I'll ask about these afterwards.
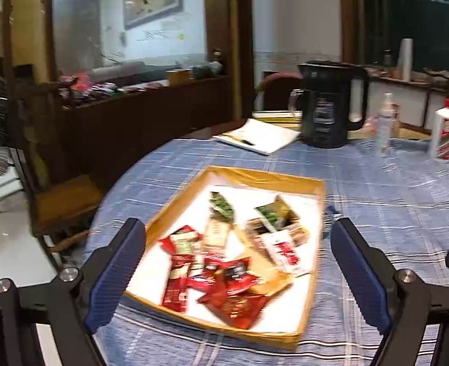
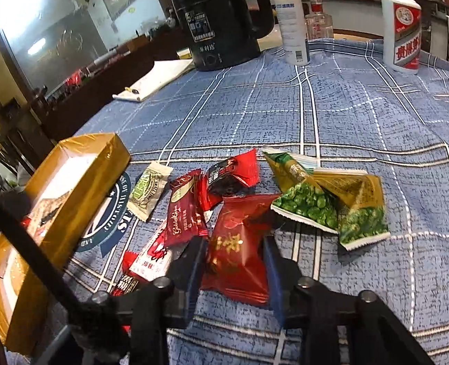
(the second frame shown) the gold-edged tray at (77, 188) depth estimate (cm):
18.8
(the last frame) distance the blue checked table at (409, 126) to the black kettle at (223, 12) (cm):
36.3
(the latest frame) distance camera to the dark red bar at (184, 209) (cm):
15.3
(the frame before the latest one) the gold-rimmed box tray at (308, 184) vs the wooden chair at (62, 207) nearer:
gold-rimmed box tray
